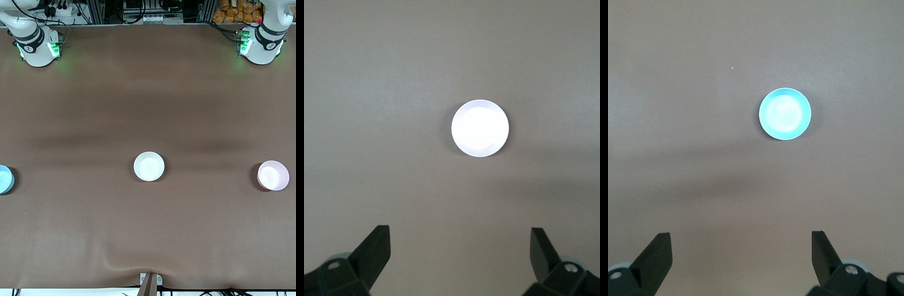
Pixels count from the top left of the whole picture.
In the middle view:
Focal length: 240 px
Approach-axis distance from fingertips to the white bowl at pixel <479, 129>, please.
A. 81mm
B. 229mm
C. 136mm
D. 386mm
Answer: D
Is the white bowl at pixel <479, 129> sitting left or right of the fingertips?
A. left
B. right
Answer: B
